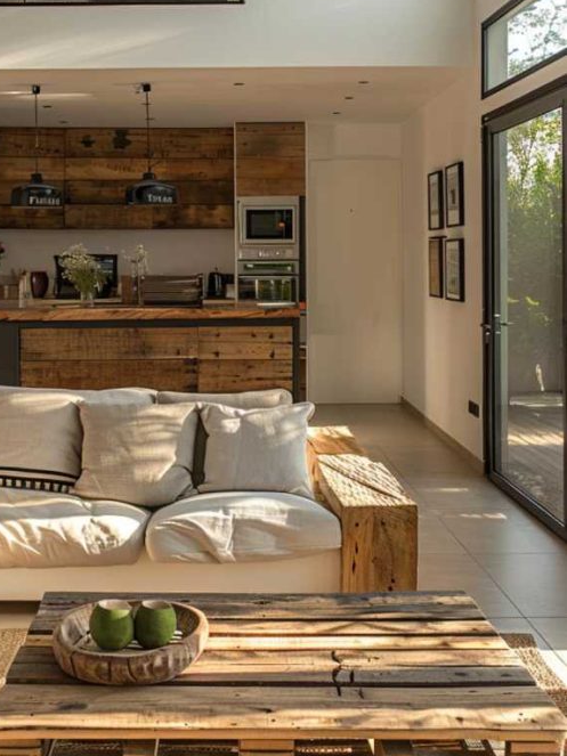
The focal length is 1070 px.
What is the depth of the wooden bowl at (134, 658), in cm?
258.6
